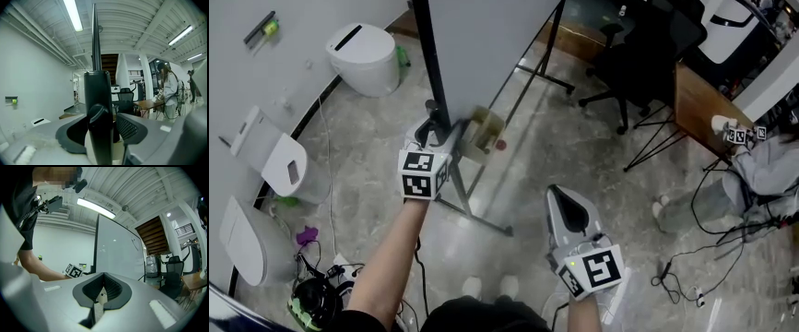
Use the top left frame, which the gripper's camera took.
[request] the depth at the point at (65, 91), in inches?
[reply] Around 86.6 in.
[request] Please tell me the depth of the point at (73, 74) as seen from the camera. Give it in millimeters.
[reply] Around 3176 mm.
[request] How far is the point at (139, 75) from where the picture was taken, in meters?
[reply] Around 4.789 m.
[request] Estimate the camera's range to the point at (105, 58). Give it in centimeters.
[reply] Around 254.0 cm.
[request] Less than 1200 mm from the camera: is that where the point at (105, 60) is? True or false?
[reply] False.
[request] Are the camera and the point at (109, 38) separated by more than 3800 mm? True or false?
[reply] False.
